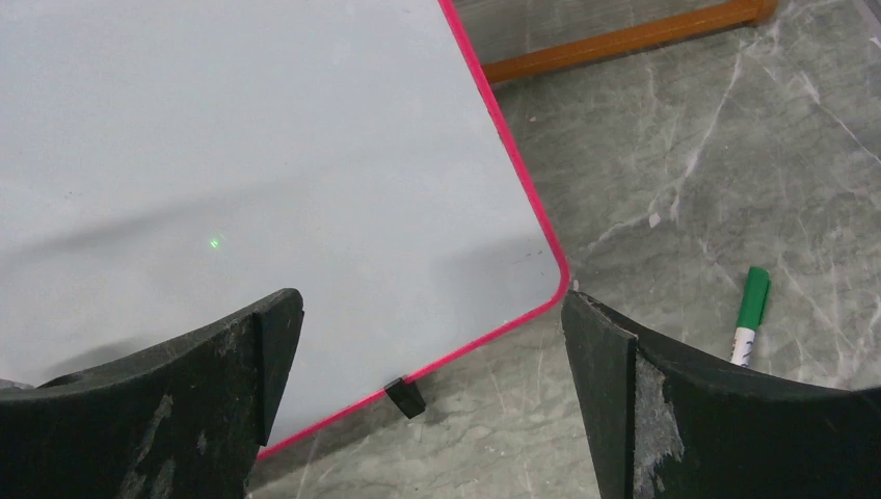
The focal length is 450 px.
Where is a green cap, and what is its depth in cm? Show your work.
Position in the image: (756, 286)
Opposite edges: (748, 328), (761, 268)
Span in the image = √((761 − 748)² + (328 − 268)²) = 61 px
Actual span ≈ 4.0 cm
Distance from the camera = focal length × actual span ÷ span in the image = 450 × 4.0 ÷ 61 = 29.5 cm
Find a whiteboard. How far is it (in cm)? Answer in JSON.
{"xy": [251, 146], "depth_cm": 22.0}
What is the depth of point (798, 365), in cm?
27.0
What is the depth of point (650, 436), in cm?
8.5
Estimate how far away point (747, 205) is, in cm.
31.5
